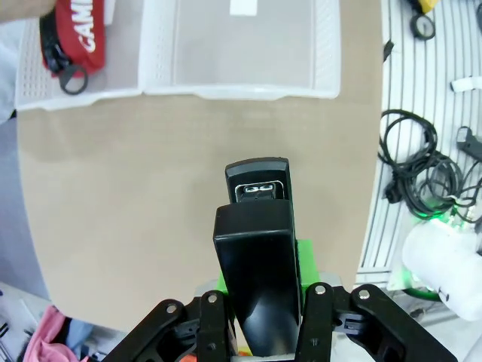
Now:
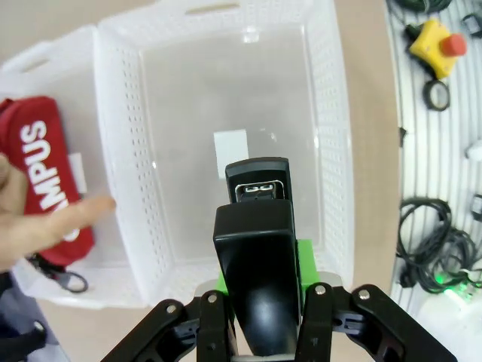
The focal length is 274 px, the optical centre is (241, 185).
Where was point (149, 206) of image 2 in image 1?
[166, 23]
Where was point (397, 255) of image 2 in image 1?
[382, 159]
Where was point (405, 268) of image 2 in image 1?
[391, 183]
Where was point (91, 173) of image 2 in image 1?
[120, 9]
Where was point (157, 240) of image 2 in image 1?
[164, 52]
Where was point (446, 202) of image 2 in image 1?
[432, 124]
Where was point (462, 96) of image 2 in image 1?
[446, 37]
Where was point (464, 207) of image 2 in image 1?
[450, 138]
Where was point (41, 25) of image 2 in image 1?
out of view
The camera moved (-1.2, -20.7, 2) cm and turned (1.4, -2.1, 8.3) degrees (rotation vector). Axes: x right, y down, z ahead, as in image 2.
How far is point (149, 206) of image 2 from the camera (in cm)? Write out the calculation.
Match in image 1: (166, 23)
Lens distortion: too large to triangulate
Estimated depth ≈ 28.8 cm
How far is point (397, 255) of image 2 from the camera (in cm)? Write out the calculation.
Match in image 1: (382, 159)
Lens distortion: too large to triangulate
Estimated depth ≈ 44.8 cm
